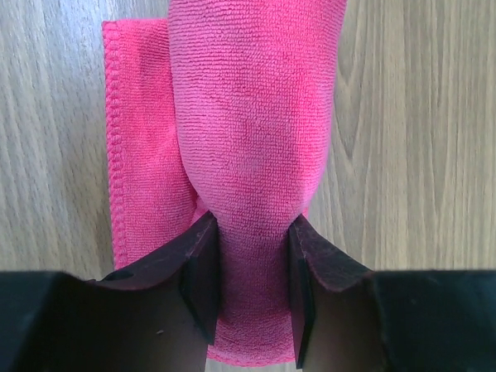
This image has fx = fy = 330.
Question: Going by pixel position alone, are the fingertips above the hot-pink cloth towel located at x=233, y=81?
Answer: No.

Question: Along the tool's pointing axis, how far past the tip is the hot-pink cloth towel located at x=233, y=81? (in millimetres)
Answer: 10 mm forward.

